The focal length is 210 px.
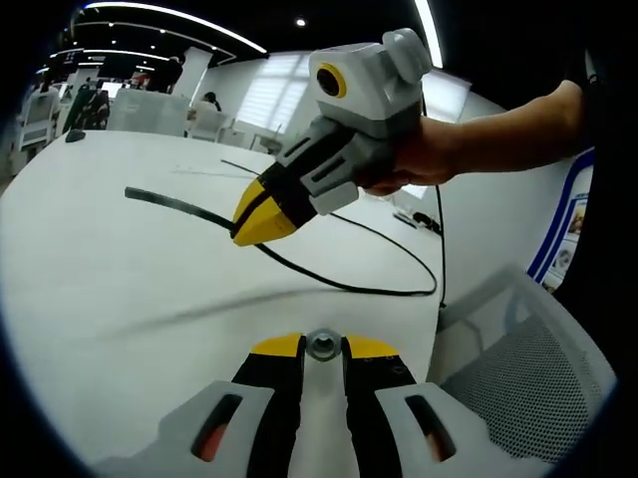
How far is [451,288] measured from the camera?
2113mm

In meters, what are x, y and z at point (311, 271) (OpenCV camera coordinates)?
(-0.015, 0.041, 0.282)

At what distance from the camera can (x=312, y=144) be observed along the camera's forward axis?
159mm

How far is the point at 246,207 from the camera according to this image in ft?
0.510

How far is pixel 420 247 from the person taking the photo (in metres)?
0.761

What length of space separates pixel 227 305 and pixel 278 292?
60mm

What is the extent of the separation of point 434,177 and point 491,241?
2.417m

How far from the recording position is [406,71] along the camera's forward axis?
0.303ft

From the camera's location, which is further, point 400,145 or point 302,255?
point 302,255

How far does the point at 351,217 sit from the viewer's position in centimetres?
66.4

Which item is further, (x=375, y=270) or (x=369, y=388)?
(x=375, y=270)

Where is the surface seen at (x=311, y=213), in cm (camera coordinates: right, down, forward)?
(-0.8, -2.0, 14.9)

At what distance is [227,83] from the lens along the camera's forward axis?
405.0 cm

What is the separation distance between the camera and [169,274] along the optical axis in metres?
0.158

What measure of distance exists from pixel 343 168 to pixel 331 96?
5.8cm

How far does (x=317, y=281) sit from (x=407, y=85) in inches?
9.17

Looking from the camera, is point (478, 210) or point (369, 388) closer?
point (369, 388)
